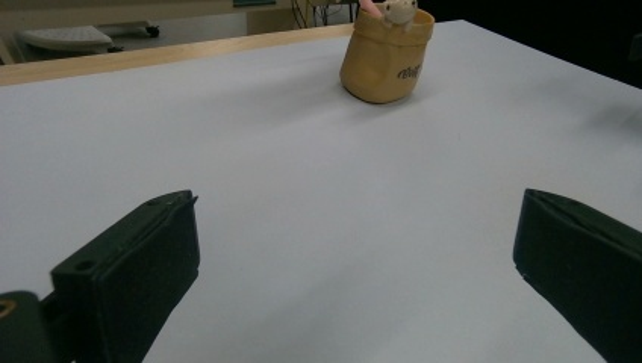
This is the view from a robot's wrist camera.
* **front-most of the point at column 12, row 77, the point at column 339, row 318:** The point at column 339, row 318
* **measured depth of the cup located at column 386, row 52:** 29.9 centimetres
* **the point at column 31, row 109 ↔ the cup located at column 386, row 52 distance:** 30.0 centimetres
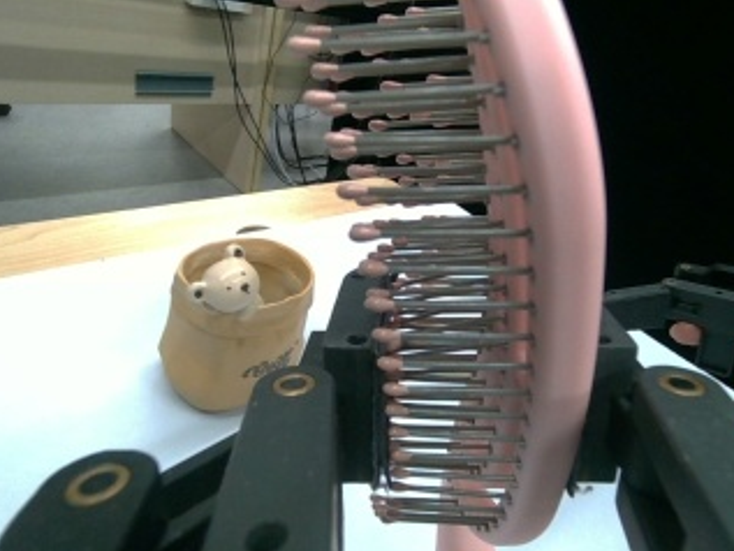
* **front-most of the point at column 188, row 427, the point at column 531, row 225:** The point at column 531, row 225
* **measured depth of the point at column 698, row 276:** 26.8 centimetres
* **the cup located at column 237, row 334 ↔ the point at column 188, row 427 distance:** 6.6 centimetres
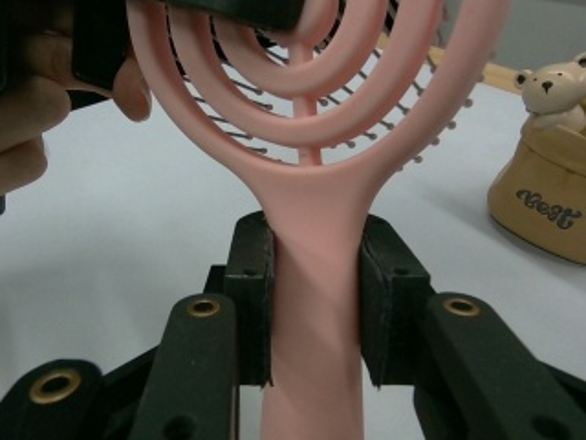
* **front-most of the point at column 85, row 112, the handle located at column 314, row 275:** The handle located at column 314, row 275
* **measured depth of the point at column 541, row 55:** 133.4 centimetres
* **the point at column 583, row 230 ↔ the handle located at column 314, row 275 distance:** 20.7 centimetres
